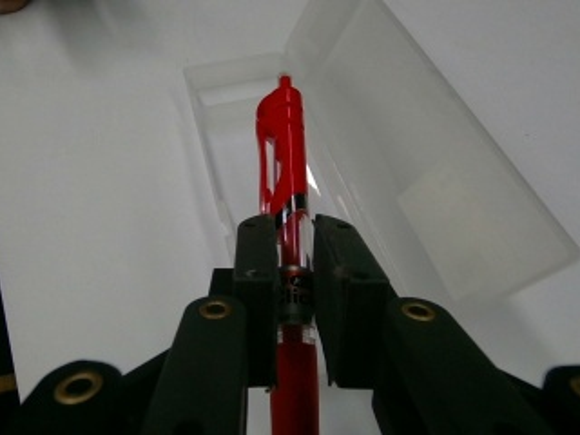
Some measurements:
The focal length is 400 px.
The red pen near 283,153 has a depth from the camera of 114 mm.
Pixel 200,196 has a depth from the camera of 234 mm.
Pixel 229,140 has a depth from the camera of 260 mm.
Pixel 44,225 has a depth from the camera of 216 mm.
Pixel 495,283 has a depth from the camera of 155 mm.
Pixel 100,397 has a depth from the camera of 52 mm.
